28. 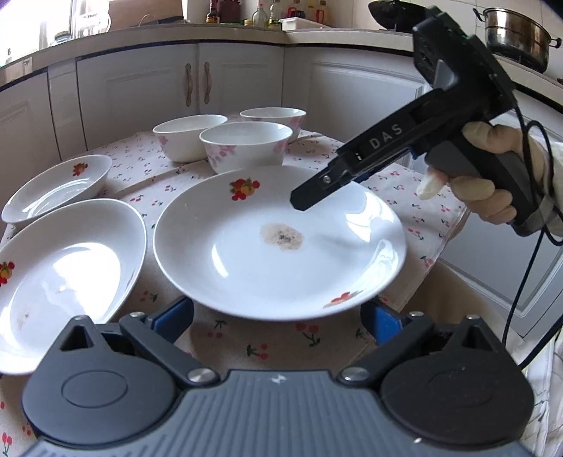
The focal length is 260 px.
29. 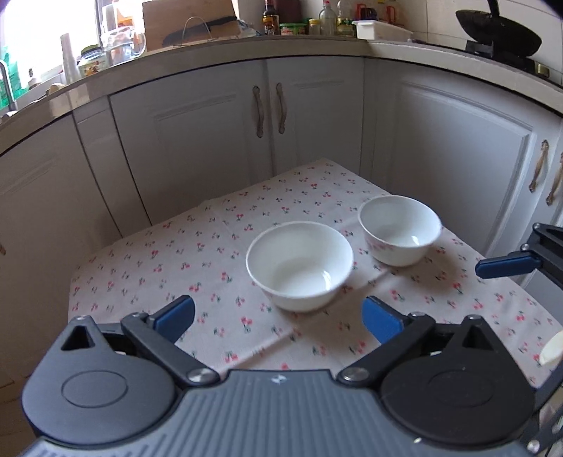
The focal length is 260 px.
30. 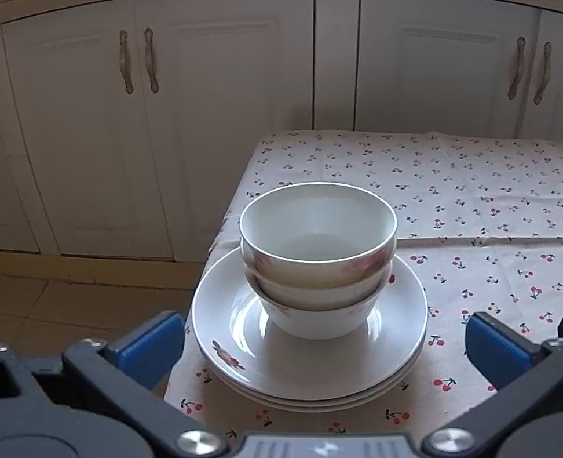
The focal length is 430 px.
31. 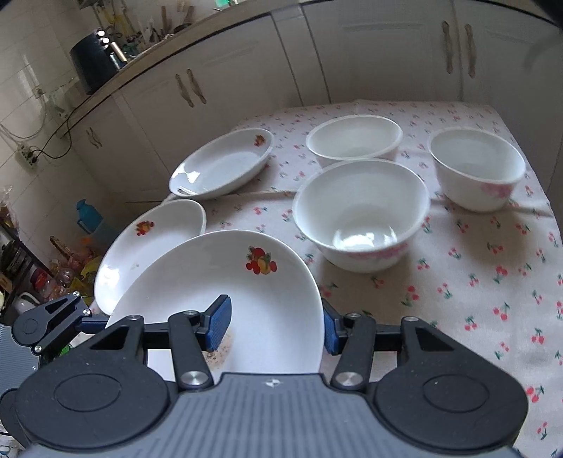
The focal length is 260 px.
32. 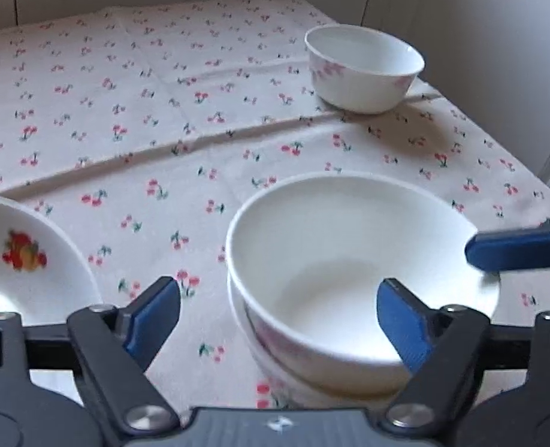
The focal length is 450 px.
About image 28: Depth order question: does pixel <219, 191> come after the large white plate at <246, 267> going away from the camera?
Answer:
Yes
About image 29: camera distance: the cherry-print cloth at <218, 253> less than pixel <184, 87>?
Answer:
Yes
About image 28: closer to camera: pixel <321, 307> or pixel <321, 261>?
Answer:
I'd say pixel <321, 307>.
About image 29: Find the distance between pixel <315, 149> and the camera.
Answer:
Close to 79.5 cm.
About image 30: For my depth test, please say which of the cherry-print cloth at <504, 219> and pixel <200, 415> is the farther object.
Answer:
the cherry-print cloth at <504, 219>
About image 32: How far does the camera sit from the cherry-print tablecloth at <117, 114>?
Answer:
33.9 cm from the camera.
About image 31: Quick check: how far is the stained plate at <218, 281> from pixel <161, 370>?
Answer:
roughly 7.6 cm
